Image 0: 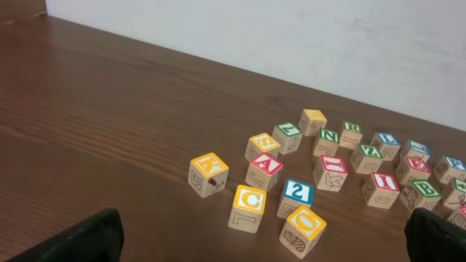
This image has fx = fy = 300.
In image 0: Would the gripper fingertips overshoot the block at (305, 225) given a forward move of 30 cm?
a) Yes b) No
a
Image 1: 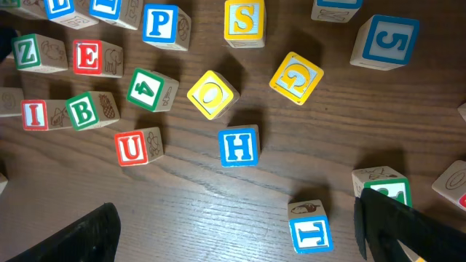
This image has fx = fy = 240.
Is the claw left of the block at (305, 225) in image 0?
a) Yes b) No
a
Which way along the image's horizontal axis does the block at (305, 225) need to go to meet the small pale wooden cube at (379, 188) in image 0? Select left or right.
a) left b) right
b
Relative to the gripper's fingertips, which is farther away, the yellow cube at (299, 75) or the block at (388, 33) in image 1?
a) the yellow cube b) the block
b
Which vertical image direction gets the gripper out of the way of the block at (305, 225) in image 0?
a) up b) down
a
